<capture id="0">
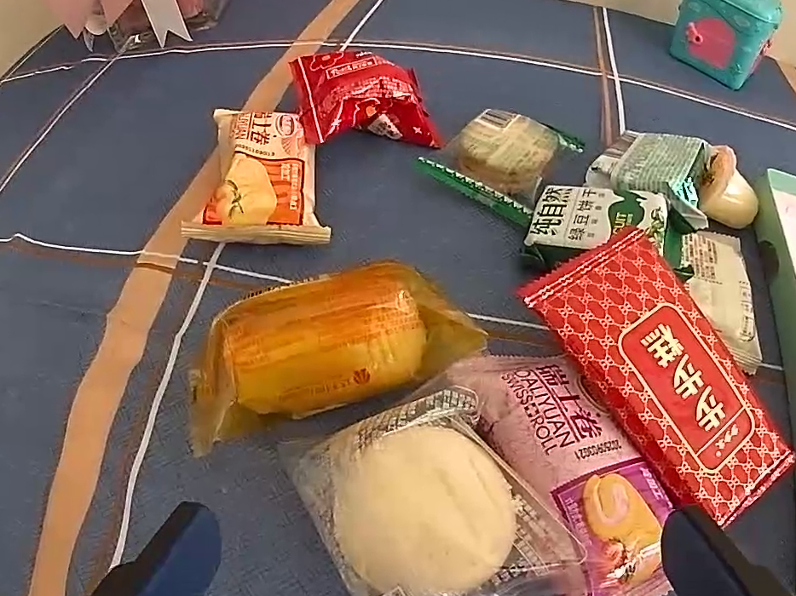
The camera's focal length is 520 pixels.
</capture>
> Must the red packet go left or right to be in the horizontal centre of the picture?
Left.
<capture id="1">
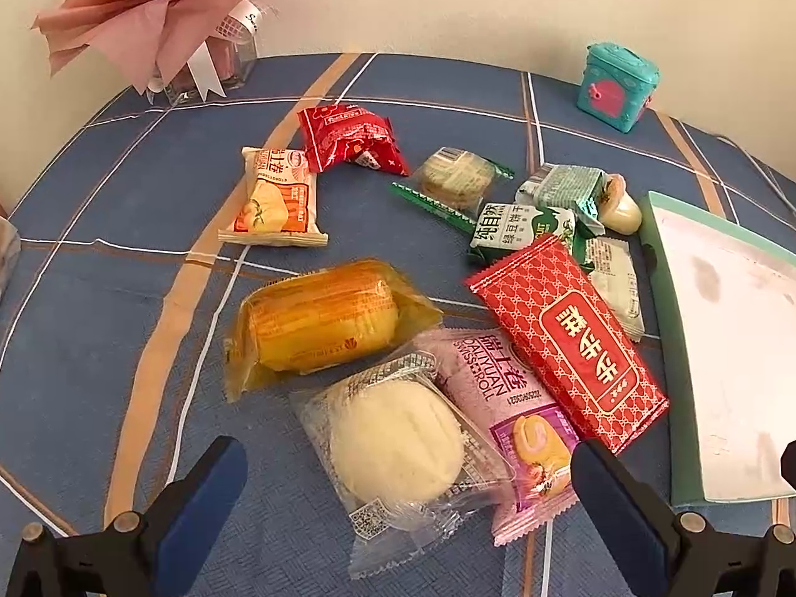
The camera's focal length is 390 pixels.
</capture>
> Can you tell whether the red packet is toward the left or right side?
Right.
